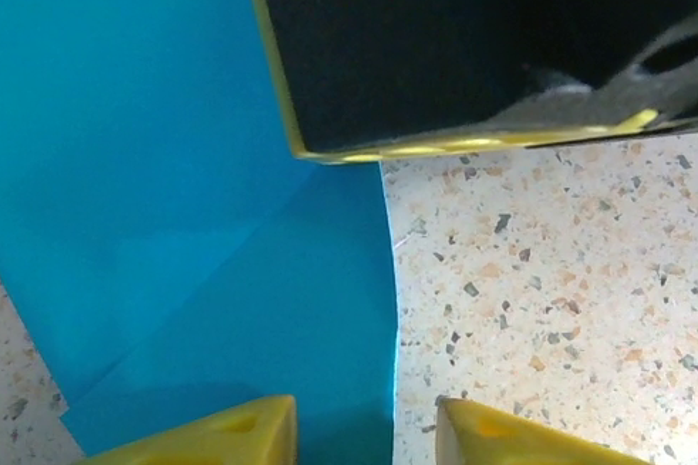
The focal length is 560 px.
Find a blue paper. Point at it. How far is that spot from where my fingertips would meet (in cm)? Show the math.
Where the fingertips would meet: pixel (367, 425), depth ≈ 9.3 cm
Blue paper: pixel (191, 272), depth ≈ 12.8 cm
Ahead = object depth - fingertip depth = 12.8 - 9.3 = 3.5 cm
Right of the fingertips ≈ -4.0 cm
Down from the fingertips ≈ -2.3 cm
Total distance = √(ahead² + right² + down²) = √(3.5² + (-4.0)² + (-2.3)²) = 5.8 cm
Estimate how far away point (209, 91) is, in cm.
14.2
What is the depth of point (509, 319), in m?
0.124
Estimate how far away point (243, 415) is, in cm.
8.2
